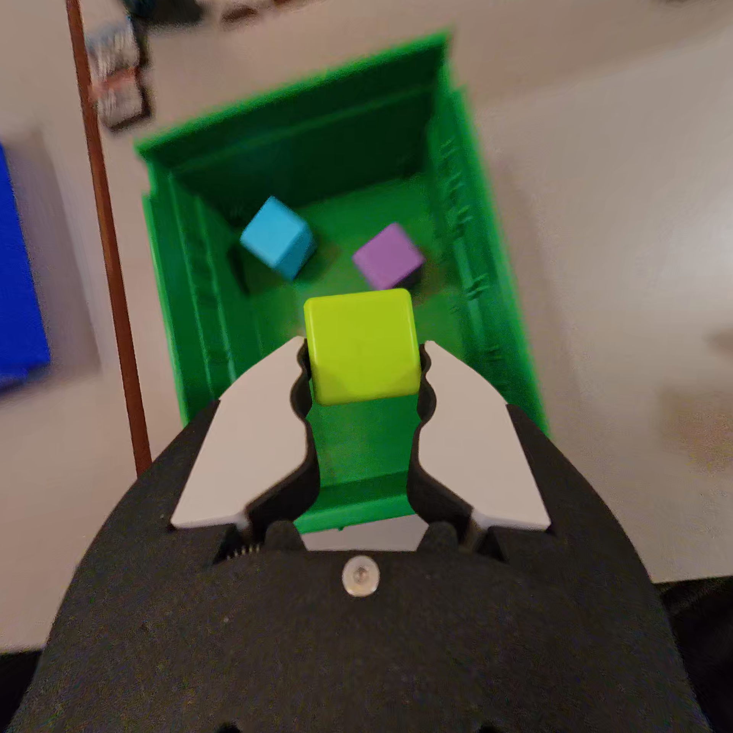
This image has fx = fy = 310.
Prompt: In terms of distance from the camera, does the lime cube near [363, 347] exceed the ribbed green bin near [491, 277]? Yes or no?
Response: No

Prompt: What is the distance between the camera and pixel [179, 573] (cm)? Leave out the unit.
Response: 5.4

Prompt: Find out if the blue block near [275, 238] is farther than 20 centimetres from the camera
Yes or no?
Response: Yes

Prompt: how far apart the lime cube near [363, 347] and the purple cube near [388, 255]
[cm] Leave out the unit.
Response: 14.9

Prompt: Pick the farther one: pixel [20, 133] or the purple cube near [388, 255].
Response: pixel [20, 133]

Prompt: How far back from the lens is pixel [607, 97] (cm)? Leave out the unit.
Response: 26.3

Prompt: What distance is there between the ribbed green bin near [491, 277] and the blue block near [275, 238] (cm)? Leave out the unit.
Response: 17.1

